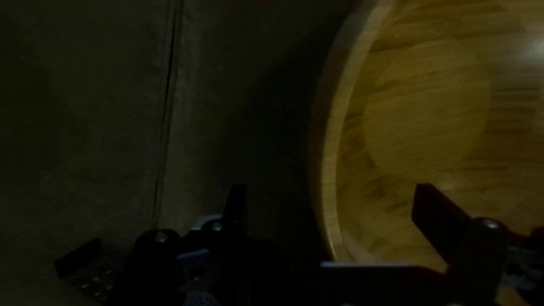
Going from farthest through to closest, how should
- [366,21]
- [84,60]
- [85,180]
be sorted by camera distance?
1. [85,180]
2. [84,60]
3. [366,21]

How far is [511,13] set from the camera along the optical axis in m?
0.235

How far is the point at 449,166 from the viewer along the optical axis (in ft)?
0.956

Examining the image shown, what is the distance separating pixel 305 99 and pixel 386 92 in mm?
67

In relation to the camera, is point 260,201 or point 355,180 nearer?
point 355,180

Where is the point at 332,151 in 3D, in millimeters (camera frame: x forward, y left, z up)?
(137, -26, 1)

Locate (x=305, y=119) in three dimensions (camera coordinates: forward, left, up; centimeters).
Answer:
(27.9, -2.8, 3.2)

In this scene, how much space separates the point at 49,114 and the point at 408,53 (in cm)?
27.1

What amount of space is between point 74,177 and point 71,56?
0.095 meters

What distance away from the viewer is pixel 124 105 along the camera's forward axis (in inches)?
9.30

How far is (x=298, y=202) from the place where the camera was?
31.3cm

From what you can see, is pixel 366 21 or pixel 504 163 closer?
pixel 366 21

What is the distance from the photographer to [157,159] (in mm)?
263

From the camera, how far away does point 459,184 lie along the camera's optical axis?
0.291 meters

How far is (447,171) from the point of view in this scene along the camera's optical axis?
292mm

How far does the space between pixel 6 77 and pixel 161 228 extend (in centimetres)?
16.7

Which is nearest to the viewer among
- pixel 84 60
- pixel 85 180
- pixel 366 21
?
pixel 366 21

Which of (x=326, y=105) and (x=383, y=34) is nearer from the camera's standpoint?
(x=326, y=105)

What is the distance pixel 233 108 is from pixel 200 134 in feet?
0.116

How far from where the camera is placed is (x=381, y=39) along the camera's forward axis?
8.72 inches

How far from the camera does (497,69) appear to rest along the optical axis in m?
0.263

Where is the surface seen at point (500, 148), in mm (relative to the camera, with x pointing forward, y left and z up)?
(283, -205, 6)

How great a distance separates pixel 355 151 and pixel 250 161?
0.307 feet
